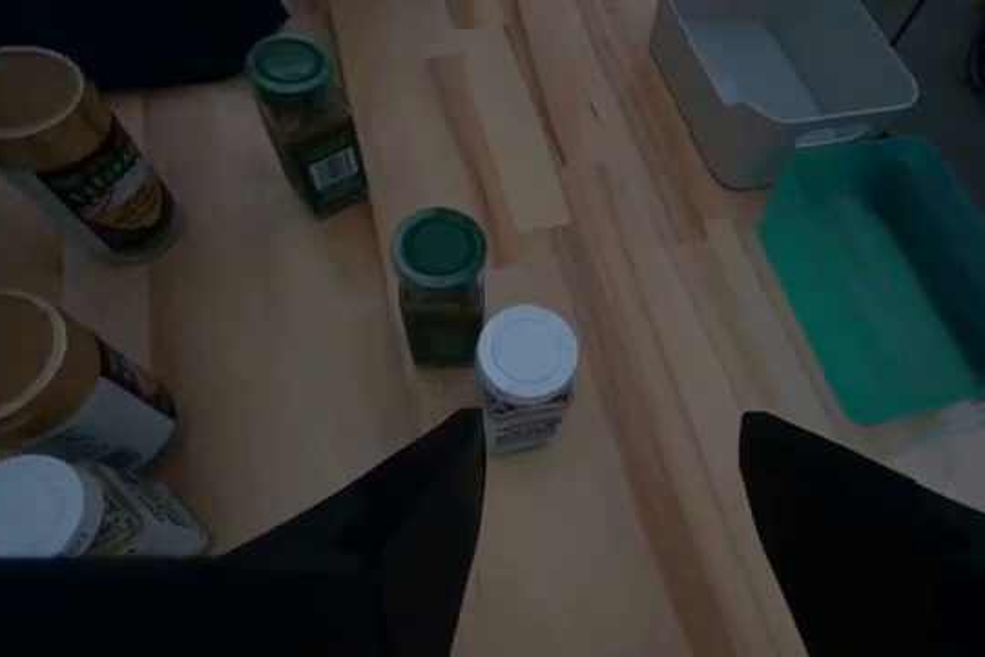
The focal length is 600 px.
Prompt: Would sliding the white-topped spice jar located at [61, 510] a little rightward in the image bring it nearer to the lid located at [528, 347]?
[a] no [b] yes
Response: b

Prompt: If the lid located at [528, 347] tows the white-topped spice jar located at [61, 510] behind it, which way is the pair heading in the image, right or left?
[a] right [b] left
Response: a

